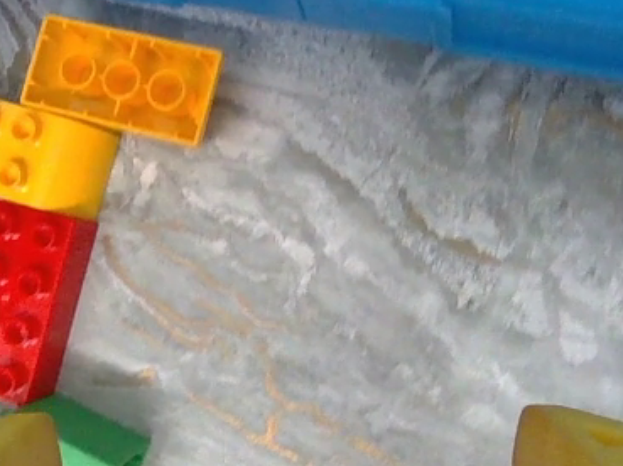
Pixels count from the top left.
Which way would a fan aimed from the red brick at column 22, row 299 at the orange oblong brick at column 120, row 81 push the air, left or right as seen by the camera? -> right
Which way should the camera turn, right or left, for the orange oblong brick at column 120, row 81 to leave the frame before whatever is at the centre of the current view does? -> right
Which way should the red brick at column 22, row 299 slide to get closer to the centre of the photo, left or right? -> right
